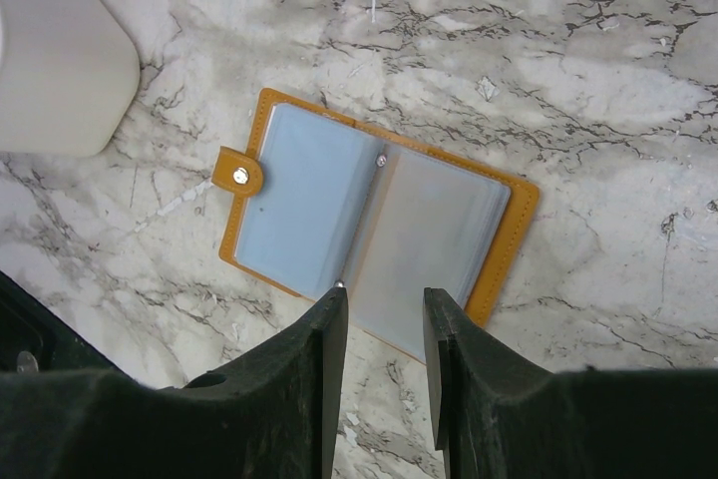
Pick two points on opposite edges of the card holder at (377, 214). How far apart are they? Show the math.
Actual size ≈ 16.6 cm
Edge pixels: (218, 159), (502, 282)
Size in the image = √((502 − 218)² + (282 − 159)²) = 309 px
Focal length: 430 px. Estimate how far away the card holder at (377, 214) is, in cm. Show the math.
Distance = focal length × actual size ÷ size in the image = 430 × 16.6 ÷ 309 = 23.1 cm
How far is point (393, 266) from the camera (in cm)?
21.6
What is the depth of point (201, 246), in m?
0.283
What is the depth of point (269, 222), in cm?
23.7
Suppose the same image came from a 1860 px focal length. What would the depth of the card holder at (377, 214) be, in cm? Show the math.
Distance = focal length × actual size ÷ size in the image = 1860 × 16.6 ÷ 309 = 99.9 cm
